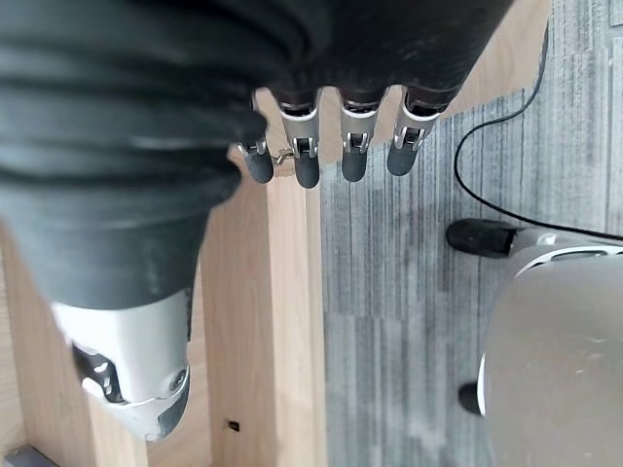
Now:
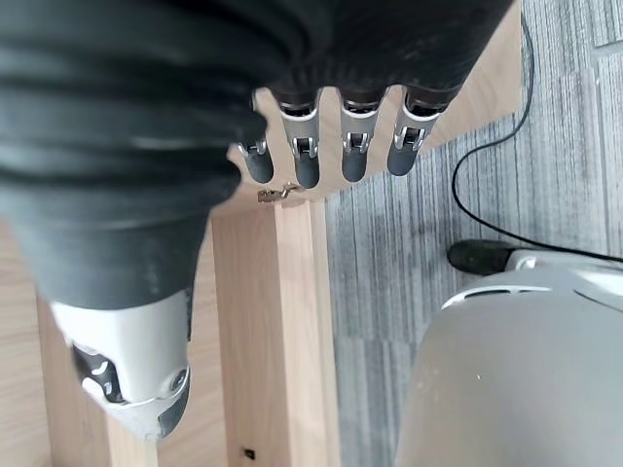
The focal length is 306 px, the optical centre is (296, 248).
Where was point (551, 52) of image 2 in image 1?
[566, 27]
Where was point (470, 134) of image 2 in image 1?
[478, 109]
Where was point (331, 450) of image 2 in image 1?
[316, 423]
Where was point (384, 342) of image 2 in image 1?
[375, 319]
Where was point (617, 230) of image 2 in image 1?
[616, 214]
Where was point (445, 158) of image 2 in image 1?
[450, 132]
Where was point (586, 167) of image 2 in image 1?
[591, 150]
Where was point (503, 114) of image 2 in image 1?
[514, 89]
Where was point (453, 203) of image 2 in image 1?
[455, 181]
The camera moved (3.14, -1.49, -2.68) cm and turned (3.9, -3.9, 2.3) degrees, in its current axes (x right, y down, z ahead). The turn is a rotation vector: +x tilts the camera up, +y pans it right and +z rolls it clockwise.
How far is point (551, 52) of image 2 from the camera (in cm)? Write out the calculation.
Match in image 1: (566, 27)
Lens distortion: too large to triangulate
Depth by eye ~ 50.2 cm
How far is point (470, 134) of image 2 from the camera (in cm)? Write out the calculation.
Match in image 1: (478, 109)
Lens distortion: small
With the camera's turn undone = (478, 109) rotated by (-3.9, 3.9, -2.3) degrees = (496, 120)
Disparity in x = 496 - 470 = 26 px
Pixels from centre = 496 - 296 = 200 px
Depth = (focal length * move right - pixels from centre * move ahead) / disparity = (306 * 3.14 - 200 * (-2.68)) / 26 = (960.84 - (-536)) / 26 = 1496.84 / 26 = 57.6 cm
